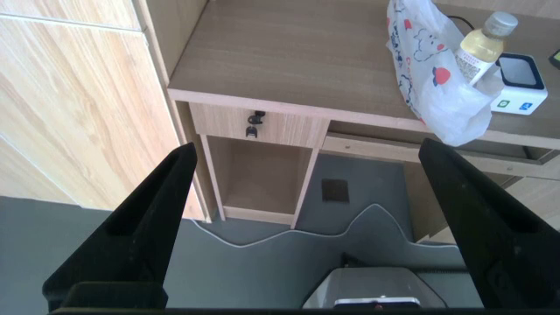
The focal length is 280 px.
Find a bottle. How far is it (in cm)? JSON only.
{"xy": [479, 52], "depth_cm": 44.4}
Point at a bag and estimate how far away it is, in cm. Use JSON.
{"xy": [450, 105], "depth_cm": 43.3}
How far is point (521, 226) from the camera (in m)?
0.086
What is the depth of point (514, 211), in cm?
8.8
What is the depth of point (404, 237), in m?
1.094
